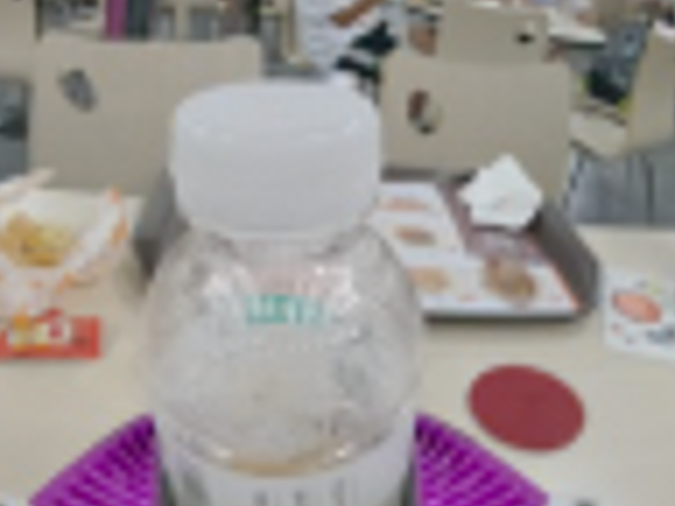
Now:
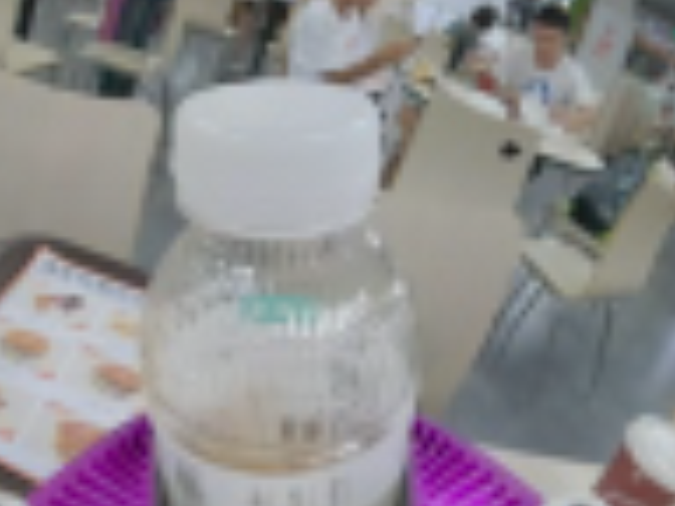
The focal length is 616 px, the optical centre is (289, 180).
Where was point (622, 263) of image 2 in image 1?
[647, 122]
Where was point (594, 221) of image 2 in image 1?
[610, 91]
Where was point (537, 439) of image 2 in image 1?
hidden
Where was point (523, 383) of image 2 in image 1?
hidden
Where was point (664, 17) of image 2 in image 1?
out of view
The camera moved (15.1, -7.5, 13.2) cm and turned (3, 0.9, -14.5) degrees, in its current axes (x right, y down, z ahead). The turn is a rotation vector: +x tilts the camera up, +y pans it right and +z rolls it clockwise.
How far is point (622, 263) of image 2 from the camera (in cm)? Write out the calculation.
In image 1: (647, 122)
Lens distortion: too large to triangulate
Depth ≈ 176.6 cm
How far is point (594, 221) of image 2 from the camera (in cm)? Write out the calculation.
In image 1: (610, 91)
Lens distortion: too large to triangulate
Depth ≈ 244.2 cm
